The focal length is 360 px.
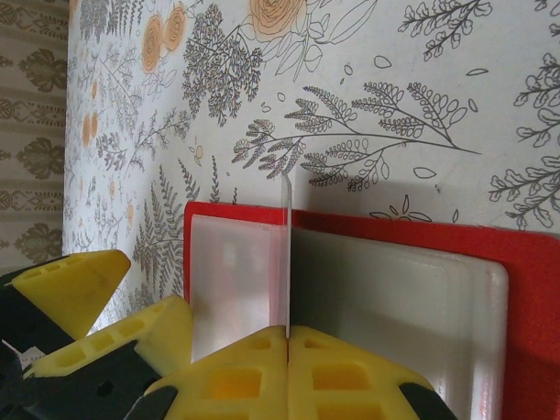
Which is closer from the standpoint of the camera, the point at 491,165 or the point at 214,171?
the point at 491,165

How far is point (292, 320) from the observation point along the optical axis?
0.434 feet

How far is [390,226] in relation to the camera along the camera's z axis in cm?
10.3

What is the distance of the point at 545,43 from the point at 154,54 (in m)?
0.24

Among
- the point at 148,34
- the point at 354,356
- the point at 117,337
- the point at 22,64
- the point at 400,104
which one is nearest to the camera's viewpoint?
the point at 354,356

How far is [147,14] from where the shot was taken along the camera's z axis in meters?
0.27

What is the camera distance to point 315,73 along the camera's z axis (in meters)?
0.13

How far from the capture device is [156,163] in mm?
248

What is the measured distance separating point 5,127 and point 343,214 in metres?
0.64

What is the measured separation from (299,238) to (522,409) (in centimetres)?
7.8

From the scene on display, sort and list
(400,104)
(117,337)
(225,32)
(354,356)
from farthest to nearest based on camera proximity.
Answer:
1. (225,32)
2. (117,337)
3. (400,104)
4. (354,356)

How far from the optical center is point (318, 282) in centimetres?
12.3

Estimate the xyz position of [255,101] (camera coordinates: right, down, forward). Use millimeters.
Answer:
(-11, -48, 158)

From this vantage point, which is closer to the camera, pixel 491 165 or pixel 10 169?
pixel 491 165

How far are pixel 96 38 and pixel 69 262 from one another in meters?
0.28

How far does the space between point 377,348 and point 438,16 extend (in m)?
0.09

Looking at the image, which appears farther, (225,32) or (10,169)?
(10,169)

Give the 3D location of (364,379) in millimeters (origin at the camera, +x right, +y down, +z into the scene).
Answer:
(17, 33, 70)

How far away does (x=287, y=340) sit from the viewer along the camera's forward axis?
3.21 inches

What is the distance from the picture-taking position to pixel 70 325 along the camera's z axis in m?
0.23

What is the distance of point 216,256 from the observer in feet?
0.54

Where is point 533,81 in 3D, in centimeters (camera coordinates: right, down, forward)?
(5.6, -2.8, 7.7)

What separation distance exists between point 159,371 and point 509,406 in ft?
0.39
